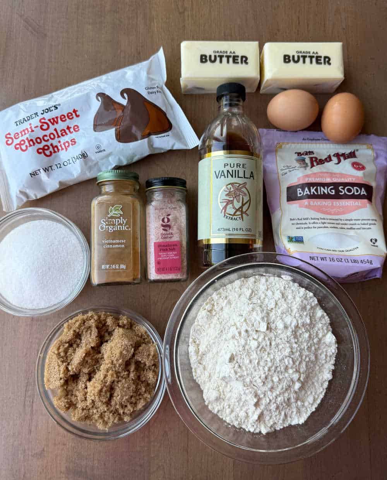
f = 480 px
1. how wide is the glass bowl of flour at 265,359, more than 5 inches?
Yep
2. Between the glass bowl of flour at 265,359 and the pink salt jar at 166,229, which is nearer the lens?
The glass bowl of flour
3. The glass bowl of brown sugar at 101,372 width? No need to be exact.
5 inches
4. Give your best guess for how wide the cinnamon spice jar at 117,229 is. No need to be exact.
2 inches
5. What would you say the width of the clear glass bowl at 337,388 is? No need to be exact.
8 inches
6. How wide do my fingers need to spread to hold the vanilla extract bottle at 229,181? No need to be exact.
2 inches
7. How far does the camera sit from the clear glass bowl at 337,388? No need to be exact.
17 inches
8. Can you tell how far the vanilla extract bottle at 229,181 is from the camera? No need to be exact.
18 inches
